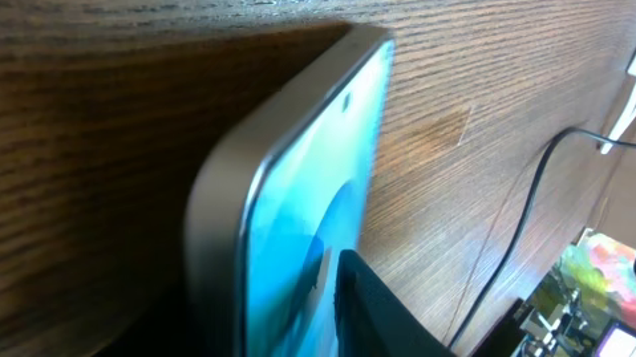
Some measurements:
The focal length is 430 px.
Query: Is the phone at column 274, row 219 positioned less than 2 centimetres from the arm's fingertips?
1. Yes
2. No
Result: 2.
